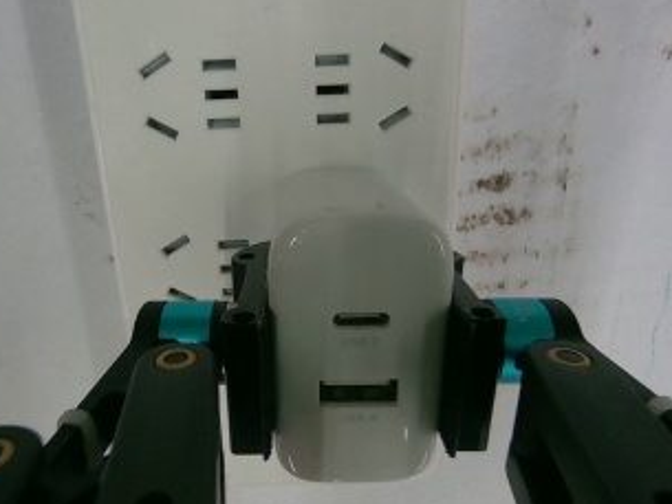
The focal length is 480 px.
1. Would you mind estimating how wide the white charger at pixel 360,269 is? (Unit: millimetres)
29
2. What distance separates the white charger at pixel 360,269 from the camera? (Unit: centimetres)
8.0
